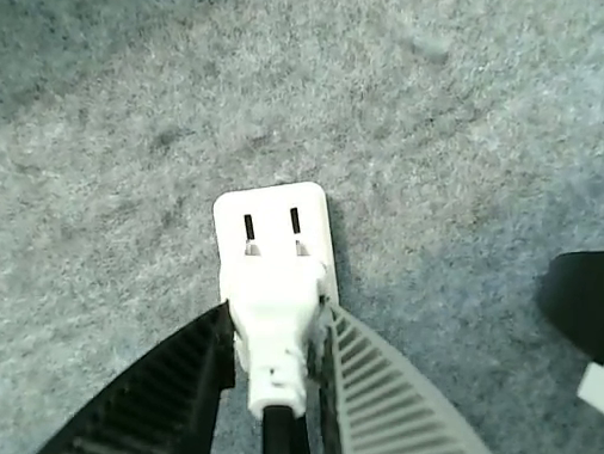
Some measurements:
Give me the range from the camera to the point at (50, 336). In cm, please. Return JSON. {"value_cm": 15.4}
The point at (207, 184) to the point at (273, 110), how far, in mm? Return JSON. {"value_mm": 29}
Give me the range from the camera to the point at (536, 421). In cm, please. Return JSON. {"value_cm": 17.7}
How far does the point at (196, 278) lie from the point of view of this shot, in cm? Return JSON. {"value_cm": 15.7}
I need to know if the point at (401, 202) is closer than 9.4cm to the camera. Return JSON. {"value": false}
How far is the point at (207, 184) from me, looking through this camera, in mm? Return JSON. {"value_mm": 155}
